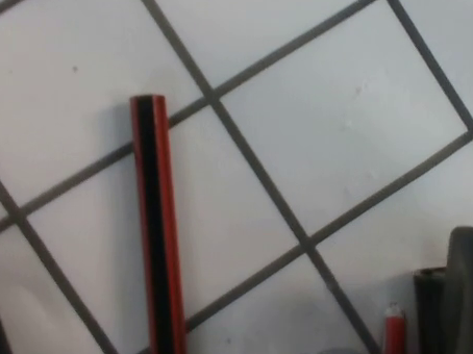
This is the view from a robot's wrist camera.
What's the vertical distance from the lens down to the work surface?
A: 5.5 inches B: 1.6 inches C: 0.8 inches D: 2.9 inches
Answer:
A
